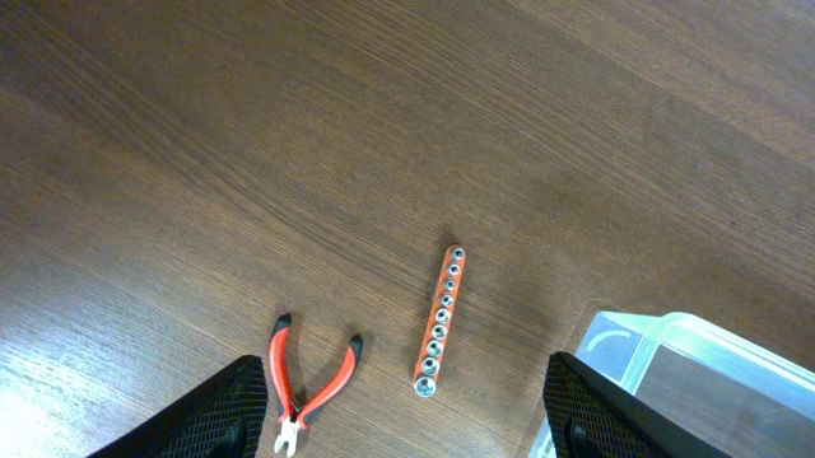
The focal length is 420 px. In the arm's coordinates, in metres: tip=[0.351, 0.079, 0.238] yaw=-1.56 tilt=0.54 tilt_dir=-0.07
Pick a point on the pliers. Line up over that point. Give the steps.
Pliers: pixel (296, 417)
Going straight down, the gripper lands at: (391, 296)
Offset right in the picture ≈ -0.074 m
Offset up in the picture ≈ -0.095 m
Picture right, in the arm's axes = (cos(yaw), sin(yaw)) = (cos(-1.56), sin(-1.56)) = (0.011, -1.000)
Picture up, in the arm's axes = (-sin(yaw), cos(yaw)) = (1.000, 0.011)
Move = offset right * picture right + offset up * picture up = -0.074 * (0.011, -1.000) + (-0.095) * (1.000, 0.011) = (-0.096, 0.073) m
Target = tip + move = (0.351, 0.079) + (-0.096, 0.073) = (0.255, 0.152) m
Distance to move = sqrt((-0.096)^2 + 0.073^2) = 0.121 m
Already lined up (within 0.02 m)? 0.121 >= 0.02, so no
